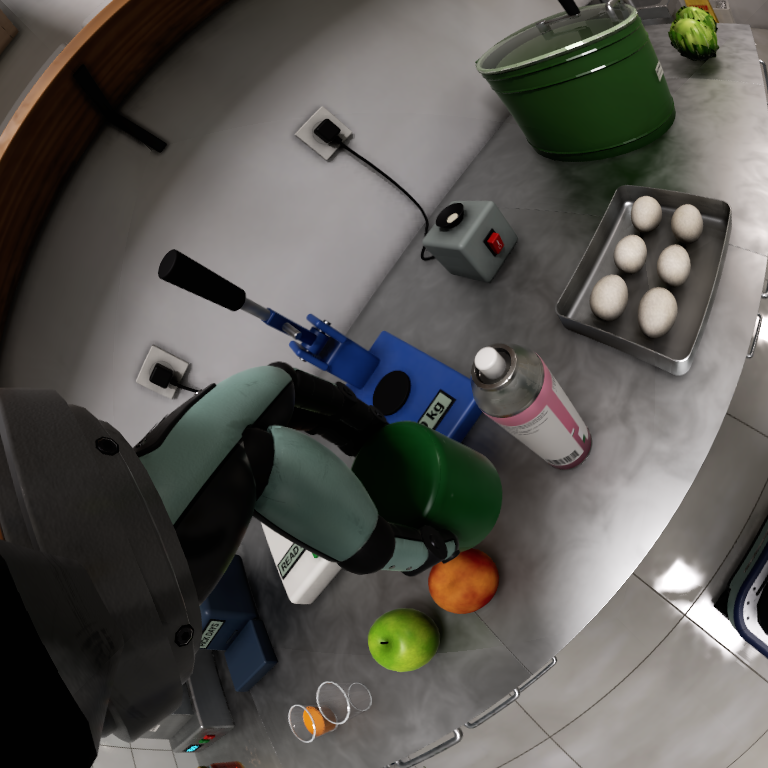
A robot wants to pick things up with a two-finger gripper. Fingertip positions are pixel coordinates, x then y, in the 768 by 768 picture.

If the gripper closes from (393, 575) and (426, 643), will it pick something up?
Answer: No

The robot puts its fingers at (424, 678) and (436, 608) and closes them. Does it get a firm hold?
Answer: No

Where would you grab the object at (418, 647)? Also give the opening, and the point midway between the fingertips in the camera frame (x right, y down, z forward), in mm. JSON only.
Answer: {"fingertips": [[399, 602], [415, 677]], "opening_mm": 90, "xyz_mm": [25, 273, 298]}

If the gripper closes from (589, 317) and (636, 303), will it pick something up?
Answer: Yes

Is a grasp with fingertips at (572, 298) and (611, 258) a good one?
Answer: No

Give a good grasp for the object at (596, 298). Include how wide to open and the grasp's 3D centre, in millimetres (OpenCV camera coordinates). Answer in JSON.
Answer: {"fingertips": [[587, 325], [632, 283]], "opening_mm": 79, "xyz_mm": [257, -90, 326]}

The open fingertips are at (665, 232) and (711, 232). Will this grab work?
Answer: Yes

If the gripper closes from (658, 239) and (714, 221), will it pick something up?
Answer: Yes

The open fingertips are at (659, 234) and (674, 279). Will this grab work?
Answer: No

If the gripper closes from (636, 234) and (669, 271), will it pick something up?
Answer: No

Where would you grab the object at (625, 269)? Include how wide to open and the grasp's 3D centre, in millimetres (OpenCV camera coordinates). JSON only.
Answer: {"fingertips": [[612, 270], [652, 253]], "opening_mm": 61, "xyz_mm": [299, -147, 322]}

